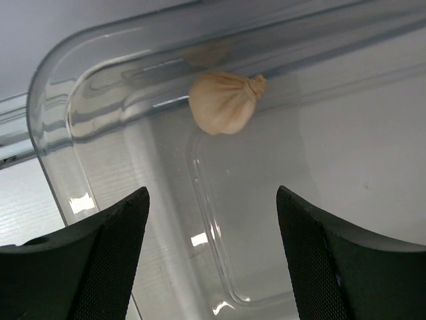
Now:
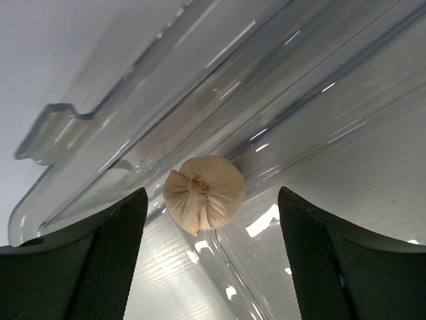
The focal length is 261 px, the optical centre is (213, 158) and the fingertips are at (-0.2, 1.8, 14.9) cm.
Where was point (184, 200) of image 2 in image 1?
[230, 96]
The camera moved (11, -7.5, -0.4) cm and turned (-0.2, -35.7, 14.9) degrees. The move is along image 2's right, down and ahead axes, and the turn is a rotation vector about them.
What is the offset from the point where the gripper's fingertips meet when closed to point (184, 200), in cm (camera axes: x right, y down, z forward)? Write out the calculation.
In image 1: (230, 96)
Lens distortion: small
Corrected for the turn = (230, 96) rotated by (0.2, 35.7, -14.9) degrees = (400, 51)
Disparity in x = 400 - 184 = 216 px
Pixels from centre = 400 - 213 = 187 px
Depth = (focal length * move right - pixels from centre * move ahead) / disparity = (261 * 11 - 187 * (-0.4)) / 216 = (2871 - (-74.8)) / 216 = 2945.8 / 216 = 13.6 cm
Right of the camera = (x - centre x) * depth / focal length = (184 - 213) * 13.6 / 261 = -1.5 cm
Down from the camera = (y - centre y) * depth / focal length = (200 - 158) * 13.6 / 261 = 2.2 cm
Offset = (right, down, depth) - fingertips = (-1.5, 2.2, 13.6) - (-0.2, 1.8, 14.9) = (-1.3, 0.4, -1.3) cm
Would closing now pinch that exact spot? yes
